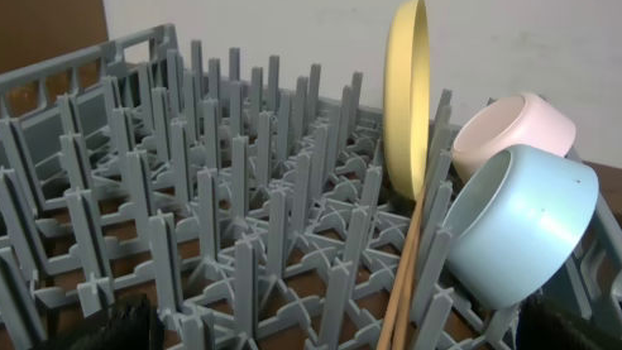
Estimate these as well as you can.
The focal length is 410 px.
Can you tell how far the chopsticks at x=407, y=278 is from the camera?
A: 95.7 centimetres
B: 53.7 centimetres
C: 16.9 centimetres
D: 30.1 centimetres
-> D
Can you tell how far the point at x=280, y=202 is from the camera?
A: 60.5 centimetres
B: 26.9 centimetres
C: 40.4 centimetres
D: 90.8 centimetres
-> B
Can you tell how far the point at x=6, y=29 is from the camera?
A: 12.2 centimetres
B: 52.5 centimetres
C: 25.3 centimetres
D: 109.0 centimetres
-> B
